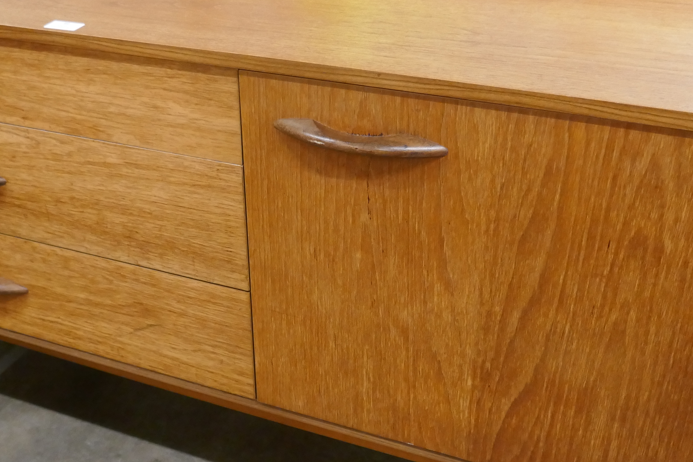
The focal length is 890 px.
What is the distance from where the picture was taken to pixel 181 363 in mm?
1060

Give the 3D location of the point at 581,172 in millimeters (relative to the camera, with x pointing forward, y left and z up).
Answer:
(774, -197, 49)

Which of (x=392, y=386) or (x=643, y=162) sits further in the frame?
(x=392, y=386)

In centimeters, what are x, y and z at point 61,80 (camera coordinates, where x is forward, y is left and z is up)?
(93, 30, 16)

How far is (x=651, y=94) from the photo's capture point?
749mm

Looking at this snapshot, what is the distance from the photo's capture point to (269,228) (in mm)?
918

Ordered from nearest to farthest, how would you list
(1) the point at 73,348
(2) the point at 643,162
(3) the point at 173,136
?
(2) the point at 643,162, (3) the point at 173,136, (1) the point at 73,348

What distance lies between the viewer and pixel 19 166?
101cm

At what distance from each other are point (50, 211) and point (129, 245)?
0.11 m

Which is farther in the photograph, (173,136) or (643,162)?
(173,136)

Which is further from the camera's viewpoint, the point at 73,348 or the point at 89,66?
the point at 73,348

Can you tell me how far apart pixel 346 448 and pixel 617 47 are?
811 mm

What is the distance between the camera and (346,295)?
0.92 m

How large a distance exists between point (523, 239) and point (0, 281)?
26.5 inches

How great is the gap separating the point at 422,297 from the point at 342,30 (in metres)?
0.27

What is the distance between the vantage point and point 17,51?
93cm

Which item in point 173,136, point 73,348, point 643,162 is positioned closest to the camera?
point 643,162

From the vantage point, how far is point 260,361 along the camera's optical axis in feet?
3.33

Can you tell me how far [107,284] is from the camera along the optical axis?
1.05m

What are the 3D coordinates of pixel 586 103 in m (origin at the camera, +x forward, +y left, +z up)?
(0.74, -0.19, 0.10)

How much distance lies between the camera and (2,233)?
1.08m

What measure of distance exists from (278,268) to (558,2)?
0.40m

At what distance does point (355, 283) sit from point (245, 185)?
15cm
